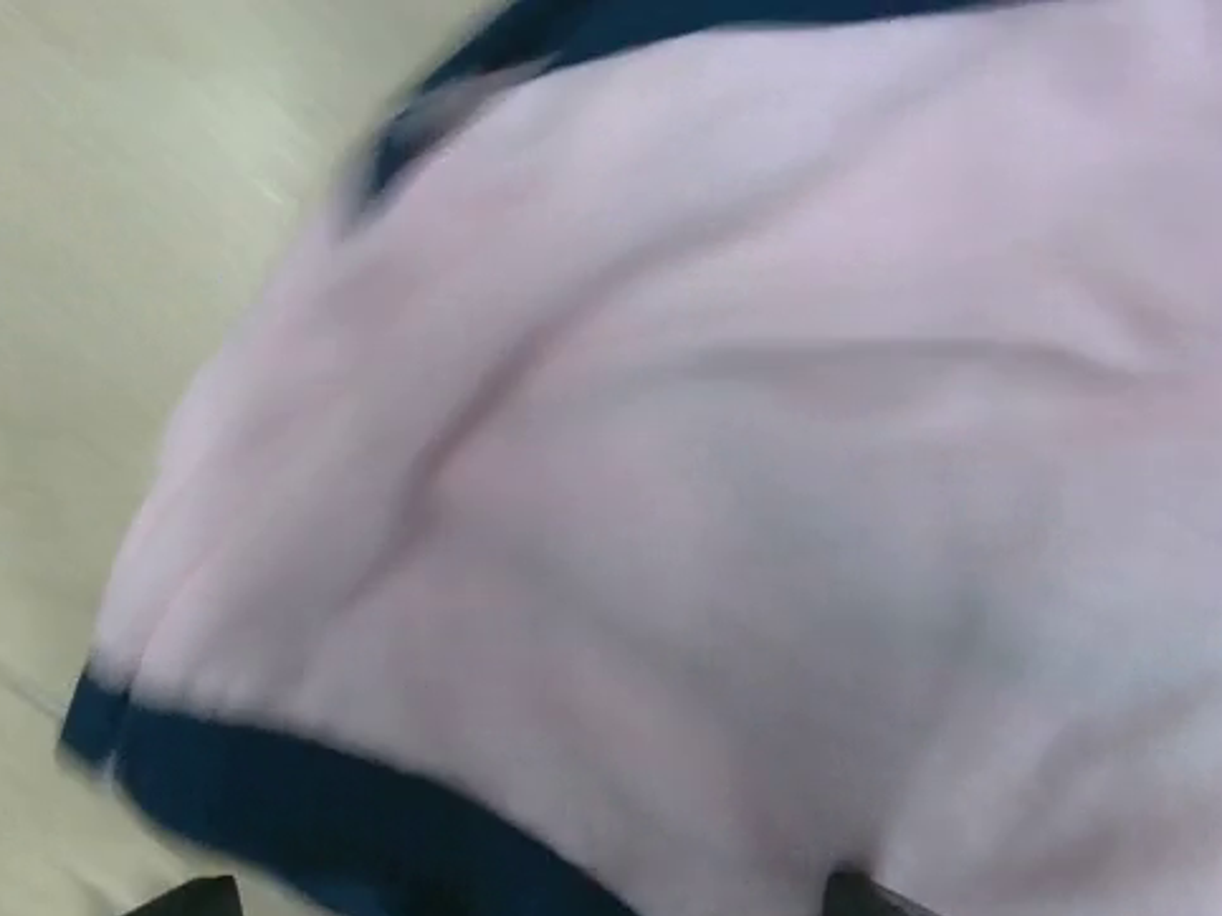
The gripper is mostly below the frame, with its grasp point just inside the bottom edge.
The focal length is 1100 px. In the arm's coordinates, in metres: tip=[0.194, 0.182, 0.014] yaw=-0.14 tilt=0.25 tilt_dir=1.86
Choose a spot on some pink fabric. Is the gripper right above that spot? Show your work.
Pink fabric: at (894, 469)
Spot straight below the gripper: (535, 844)
Error right in the picture ≈ 0.040 m
Error up in the picture ≈ 0.058 m
Picture right, in the arm's axes = (cos(yaw), sin(yaw)) = (cos(-0.14), sin(-0.14)) = (0.990, -0.140)
Picture up, in the arm's axes = (-sin(yaw), cos(yaw)) = (0.140, 0.990)
Move = error right × picture right + error up × picture up = 0.040 × (0.990, -0.140) + 0.058 × (0.140, 0.990) = (0.048, 0.052) m
Target = tip + move = (0.194, 0.182) + (0.048, 0.052) = (0.242, 0.234) m
Distance to move = √(0.048² + 0.052²) = 0.071 m
Lined up (within 0.02 m)? 0.071 ≥ 0.02, so no
